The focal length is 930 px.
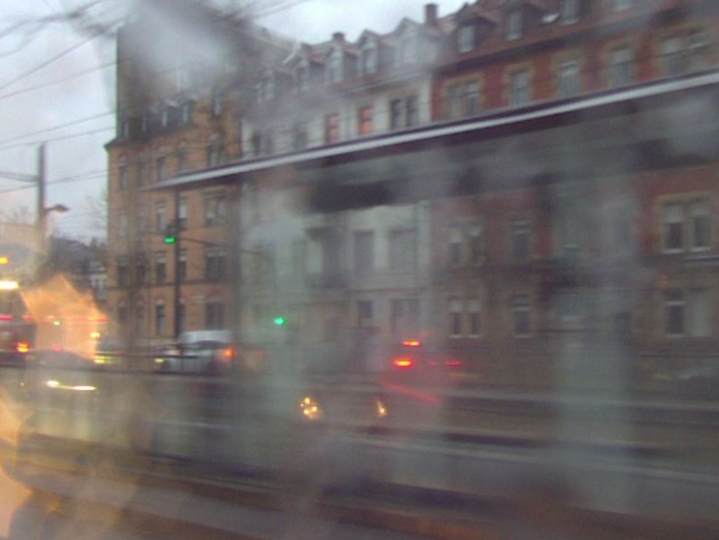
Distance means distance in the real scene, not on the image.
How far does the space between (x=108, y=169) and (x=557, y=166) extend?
6484 centimetres

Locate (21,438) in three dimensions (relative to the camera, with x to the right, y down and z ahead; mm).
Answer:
(-3485, 1695, 9650)

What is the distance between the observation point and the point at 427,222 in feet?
20.3

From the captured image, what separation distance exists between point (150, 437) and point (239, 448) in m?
0.97

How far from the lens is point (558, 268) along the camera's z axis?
4256 cm

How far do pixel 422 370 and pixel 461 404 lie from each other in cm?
1143

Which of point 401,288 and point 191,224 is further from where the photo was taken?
point 191,224

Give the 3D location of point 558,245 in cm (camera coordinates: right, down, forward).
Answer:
(920, -109, 4260)

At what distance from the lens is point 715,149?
247 inches

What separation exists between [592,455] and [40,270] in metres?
26.8

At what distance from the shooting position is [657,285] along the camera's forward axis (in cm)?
3902

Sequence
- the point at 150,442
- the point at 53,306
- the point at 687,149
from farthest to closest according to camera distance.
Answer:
the point at 53,306
the point at 150,442
the point at 687,149

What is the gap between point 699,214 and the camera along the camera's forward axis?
38.2 metres

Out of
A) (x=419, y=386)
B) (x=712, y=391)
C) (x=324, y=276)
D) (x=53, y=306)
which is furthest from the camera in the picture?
(x=324, y=276)

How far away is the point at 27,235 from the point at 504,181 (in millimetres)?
28751

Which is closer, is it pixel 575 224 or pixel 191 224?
pixel 575 224

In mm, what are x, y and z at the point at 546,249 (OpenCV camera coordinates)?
(8674, -937, 42645)

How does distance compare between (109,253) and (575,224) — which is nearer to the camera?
(575,224)

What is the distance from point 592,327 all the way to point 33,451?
113ft

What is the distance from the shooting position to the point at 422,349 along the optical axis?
613 centimetres

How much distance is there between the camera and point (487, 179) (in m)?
7.62

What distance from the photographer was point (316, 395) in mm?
19926

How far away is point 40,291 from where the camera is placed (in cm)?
3371
